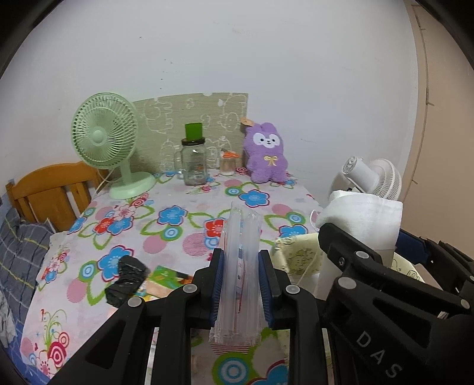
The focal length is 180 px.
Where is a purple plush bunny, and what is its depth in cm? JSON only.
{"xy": [267, 163], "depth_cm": 54.9}
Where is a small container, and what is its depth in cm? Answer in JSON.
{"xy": [227, 157], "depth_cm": 55.2}
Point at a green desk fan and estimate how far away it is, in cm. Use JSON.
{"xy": [104, 128], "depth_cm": 32.4}
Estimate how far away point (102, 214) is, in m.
0.407
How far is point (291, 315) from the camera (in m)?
0.064
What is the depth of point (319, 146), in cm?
69.7
